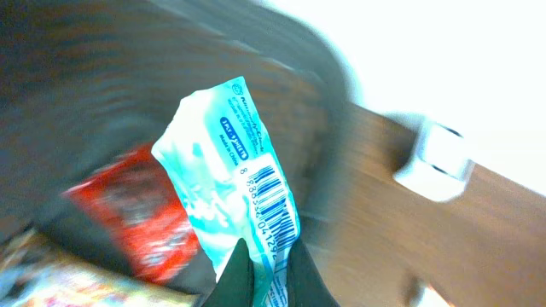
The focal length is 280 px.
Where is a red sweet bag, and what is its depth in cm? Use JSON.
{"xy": [128, 197], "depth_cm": 37.9}
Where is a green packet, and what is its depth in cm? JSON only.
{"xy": [213, 150], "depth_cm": 8.3}
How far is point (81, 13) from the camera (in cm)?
48.3
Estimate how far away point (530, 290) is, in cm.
54.4
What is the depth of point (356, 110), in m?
0.585
